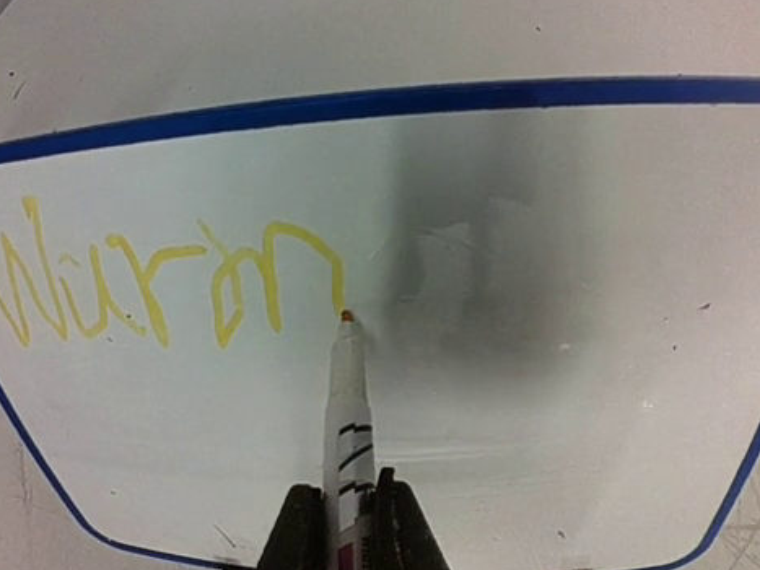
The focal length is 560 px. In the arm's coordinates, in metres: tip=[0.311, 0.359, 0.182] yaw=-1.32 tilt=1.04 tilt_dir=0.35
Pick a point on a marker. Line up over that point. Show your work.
Marker: at (349, 469)
Going straight down, the gripper lands at: (419, 527)
Offset right in the image ≈ -0.001 m
Offset up in the image ≈ 0.007 m
Image right, in the arm's axes = (cos(yaw), sin(yaw)) = (cos(-1.32), sin(-1.32)) = (0.248, -0.969)
Image up, in the arm's axes = (-sin(yaw), cos(yaw)) = (0.969, 0.248)
Move = offset right × image right + offset up × image up = -0.001 × (0.248, -0.969) + 0.007 × (0.969, 0.248) = (0.007, 0.003) m
Goal = tip + move = (0.311, 0.359) + (0.007, 0.003) = (0.318, 0.362) m
Distance to move = √(0.007² + 0.003²) = 0.008 m
Lined up before the move (within 0.02 m)? 0.008 < 0.02, so yes
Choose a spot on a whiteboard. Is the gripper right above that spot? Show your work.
Whiteboard: at (562, 380)
Going straight down, the gripper lands at: (419, 527)
Offset right in the image ≈ 0.052 m
Offset up in the image ≈ 0.036 m
Image right, in the arm's axes = (cos(yaw), sin(yaw)) = (cos(-1.32), sin(-1.32)) = (0.248, -0.969)
Image up, in the arm's axes = (-sin(yaw), cos(yaw)) = (0.969, 0.248)
Move = offset right × image right + offset up × image up = 0.052 × (0.248, -0.969) + 0.036 × (0.969, 0.248) = (0.048, -0.041) m
Goal = tip + move = (0.311, 0.359) + (0.048, -0.041) = (0.359, 0.318) m
Distance to move = √(0.048² + (-0.041)²) = 0.063 m
Lined up (within 0.02 m)? 0.063 ≥ 0.02, so no
